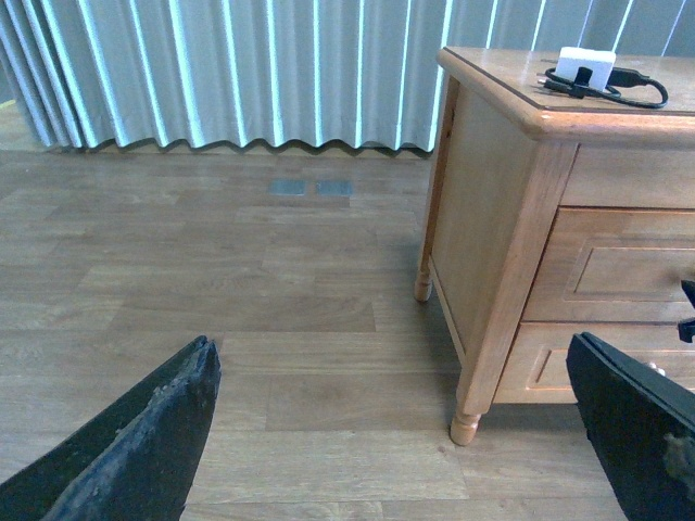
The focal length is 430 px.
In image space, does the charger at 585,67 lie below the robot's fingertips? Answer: No
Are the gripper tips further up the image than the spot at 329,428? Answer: Yes
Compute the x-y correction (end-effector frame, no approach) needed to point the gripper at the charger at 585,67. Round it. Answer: 21cm to the right / 3cm up
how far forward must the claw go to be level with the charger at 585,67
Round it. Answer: About 35cm
